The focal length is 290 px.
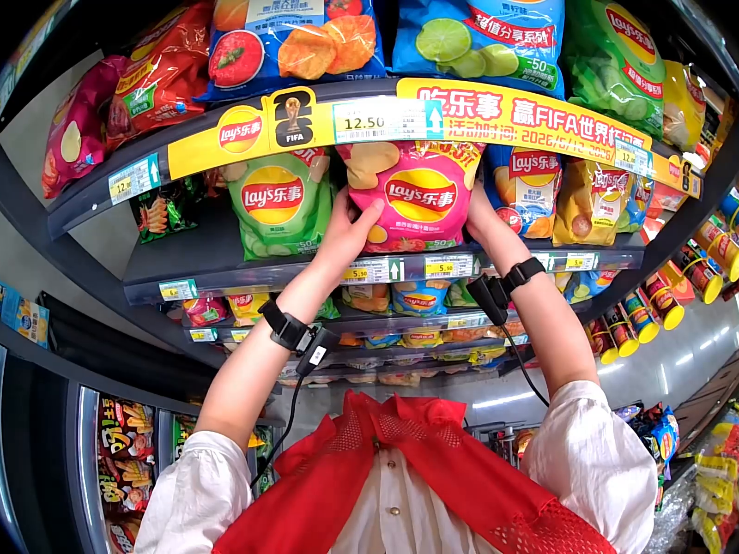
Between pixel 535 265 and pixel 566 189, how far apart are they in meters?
0.175

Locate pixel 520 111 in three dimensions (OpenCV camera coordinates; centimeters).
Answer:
(14.2, -16.1, 21.0)

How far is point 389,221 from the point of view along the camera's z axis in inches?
13.46

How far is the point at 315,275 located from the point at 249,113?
191 mm

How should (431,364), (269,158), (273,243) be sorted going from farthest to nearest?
(431,364) → (273,243) → (269,158)

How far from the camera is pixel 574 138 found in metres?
0.215

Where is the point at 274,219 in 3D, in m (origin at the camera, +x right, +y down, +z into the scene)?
(-0.121, -0.075, 0.344)

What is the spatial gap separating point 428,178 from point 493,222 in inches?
4.98

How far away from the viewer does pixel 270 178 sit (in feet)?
1.030

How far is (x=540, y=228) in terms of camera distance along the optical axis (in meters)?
0.377

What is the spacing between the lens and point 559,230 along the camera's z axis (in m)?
0.405

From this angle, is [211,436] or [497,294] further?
[497,294]

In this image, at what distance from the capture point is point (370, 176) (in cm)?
28.6

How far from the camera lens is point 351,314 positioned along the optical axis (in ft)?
2.101

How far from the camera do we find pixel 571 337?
0.255 m

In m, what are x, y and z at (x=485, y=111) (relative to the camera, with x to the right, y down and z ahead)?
(0.104, -0.153, 0.212)

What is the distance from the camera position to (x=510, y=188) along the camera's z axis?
0.354m

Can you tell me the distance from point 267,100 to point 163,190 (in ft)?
1.236

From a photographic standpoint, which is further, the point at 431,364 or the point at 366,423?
the point at 431,364

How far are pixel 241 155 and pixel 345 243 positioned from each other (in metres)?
0.150

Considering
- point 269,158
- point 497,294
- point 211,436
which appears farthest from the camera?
point 497,294

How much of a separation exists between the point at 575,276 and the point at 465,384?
958mm
